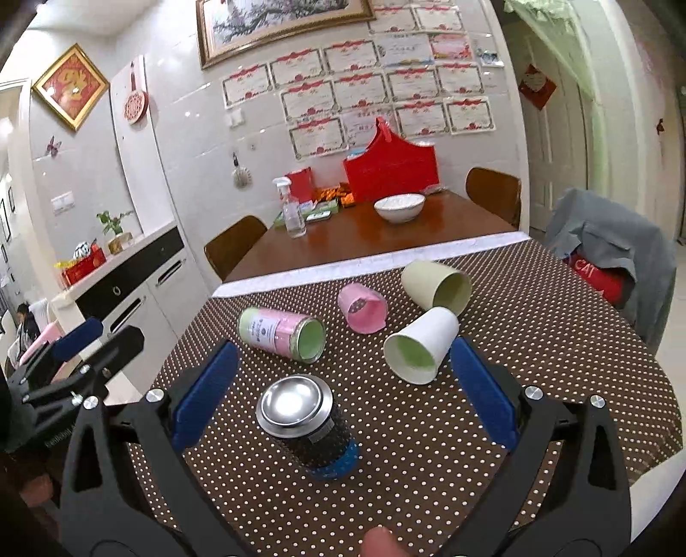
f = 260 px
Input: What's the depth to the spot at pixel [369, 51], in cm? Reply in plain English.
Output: The spot at pixel [369, 51] sits 101.1 cm from the camera.
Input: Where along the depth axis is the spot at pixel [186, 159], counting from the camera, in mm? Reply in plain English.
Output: Measured from the camera, the spot at pixel [186, 159] is 1258 mm away.
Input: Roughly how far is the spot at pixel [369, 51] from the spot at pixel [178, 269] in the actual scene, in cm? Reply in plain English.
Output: The straight-line distance between the spot at pixel [369, 51] and the spot at pixel [178, 269] is 160.6 cm.
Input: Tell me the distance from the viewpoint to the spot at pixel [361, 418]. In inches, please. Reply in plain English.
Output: The spot at pixel [361, 418] lies at roughly 10.5 in from the camera.
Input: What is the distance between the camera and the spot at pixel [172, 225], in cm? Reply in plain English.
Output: The spot at pixel [172, 225] appears at a camera distance of 134.7 cm.
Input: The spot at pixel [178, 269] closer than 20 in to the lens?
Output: No.
